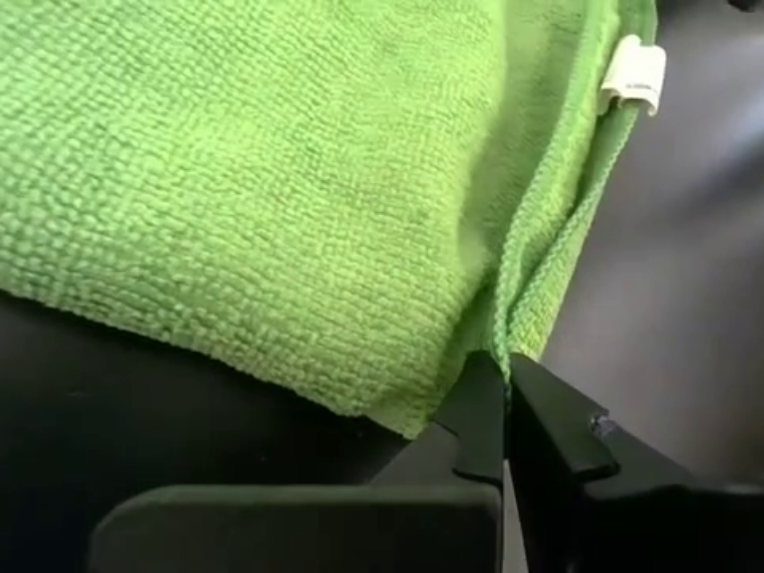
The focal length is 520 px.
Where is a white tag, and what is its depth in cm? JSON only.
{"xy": [632, 80], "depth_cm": 14.1}
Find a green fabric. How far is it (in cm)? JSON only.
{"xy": [282, 182], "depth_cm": 9.5}
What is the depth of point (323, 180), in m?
0.10
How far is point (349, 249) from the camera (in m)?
0.10
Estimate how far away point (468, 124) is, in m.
0.12
